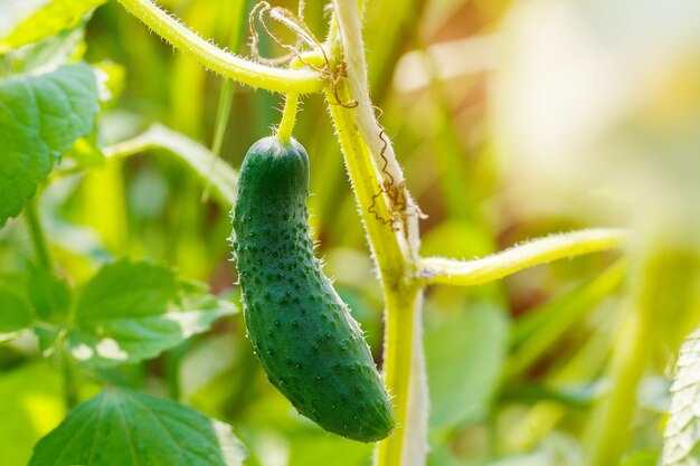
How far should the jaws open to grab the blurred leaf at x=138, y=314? Close to 1.4 inches.
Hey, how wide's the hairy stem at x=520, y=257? I'd estimate 0.3 inches.
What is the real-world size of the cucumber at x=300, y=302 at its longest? 3.7 inches.
